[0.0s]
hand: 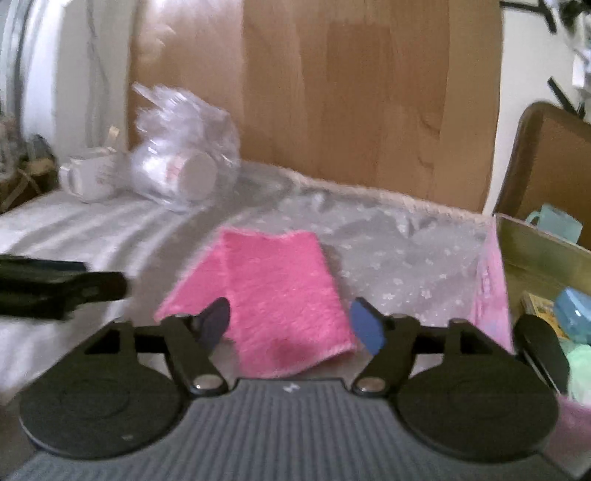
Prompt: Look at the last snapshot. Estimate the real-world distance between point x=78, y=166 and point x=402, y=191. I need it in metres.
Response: around 0.534 m

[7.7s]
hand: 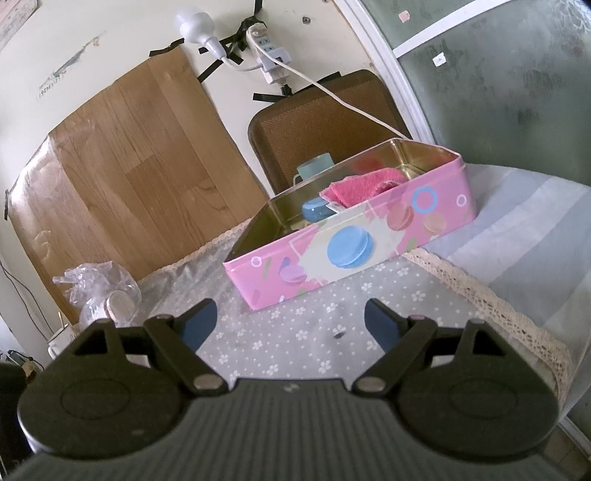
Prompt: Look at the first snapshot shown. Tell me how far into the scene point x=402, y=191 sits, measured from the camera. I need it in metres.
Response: around 0.390 m

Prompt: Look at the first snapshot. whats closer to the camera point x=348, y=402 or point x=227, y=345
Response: point x=348, y=402

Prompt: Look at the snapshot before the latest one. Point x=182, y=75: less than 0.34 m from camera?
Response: no

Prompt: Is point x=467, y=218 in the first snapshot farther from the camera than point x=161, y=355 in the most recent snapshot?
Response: yes

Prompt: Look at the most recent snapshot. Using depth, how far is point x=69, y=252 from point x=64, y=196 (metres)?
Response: around 0.163 m

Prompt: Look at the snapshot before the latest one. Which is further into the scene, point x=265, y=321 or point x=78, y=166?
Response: point x=78, y=166

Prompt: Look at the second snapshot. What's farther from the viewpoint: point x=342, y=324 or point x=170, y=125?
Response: point x=170, y=125

